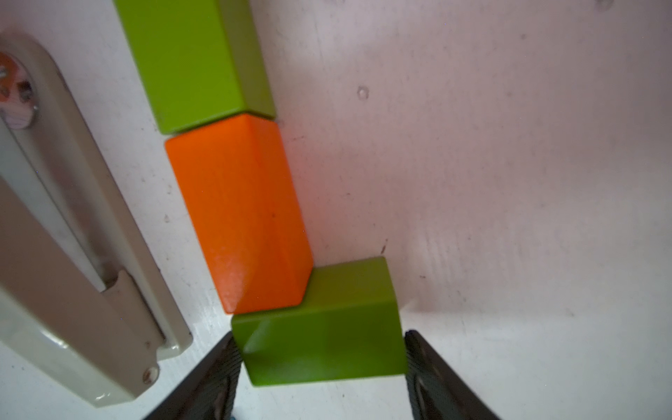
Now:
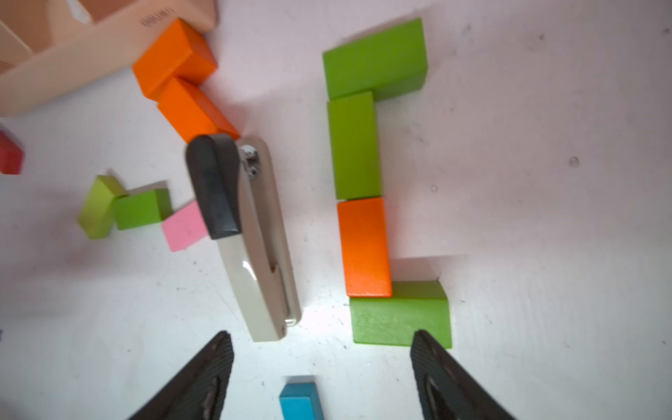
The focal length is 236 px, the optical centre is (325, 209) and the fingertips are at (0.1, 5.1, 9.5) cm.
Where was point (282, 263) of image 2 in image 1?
[132, 266]
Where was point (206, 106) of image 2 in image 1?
out of view
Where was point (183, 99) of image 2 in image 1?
out of view
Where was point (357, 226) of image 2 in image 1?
[213, 185]
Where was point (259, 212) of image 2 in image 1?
[59, 184]
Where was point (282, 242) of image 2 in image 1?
[126, 232]
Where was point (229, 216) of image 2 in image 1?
out of view
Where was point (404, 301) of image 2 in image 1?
[324, 310]
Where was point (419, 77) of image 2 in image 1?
out of view
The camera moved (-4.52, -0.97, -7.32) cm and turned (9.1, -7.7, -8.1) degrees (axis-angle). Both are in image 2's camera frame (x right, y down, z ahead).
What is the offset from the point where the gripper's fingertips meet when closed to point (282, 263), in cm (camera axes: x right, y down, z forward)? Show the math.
Same point in image 1: (132, 266)
Lens distortion: small
With the camera's turn undone = (132, 266) rotated by (-9.1, 7.7, 8.1) degrees = (165, 275)
Shift in x = 165 - 282 = -117 px
Pixels from centre = 165 - 325 = -160 px
Depth = (focal length · move right - pixels from centre · move ahead) / shift = (236 · (-4.52) - (-160) · (-7.32)) / (-117) = (-1066.72 - 1171.2) / (-117) = -2237.92 / (-117) = 19.1 cm
Right of the camera ≈ -3.5 cm
Down from the camera ≈ 4.1 cm
From the fingertips = (right, down, depth) - fingertips = (-3.5, 4.1, 19.1) - (0.1, 5.1, 9.5) = (-3.6, -1.0, 9.6) cm
Would the fingertips close on that exact spot? no
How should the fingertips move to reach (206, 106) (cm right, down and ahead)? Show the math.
Same point in image 1: out of view, so can't triangulate
Estimated depth ≈ 19.1 cm
Right of the camera ≈ -9.7 cm
Down from the camera ≈ -7.8 cm
From the fingertips = (right, down, depth) - fingertips = (-9.7, -7.8, 19.1) - (0.1, 5.1, 9.5) = (-9.8, -12.9, 9.6) cm
Would the fingertips close on that exact spot? no
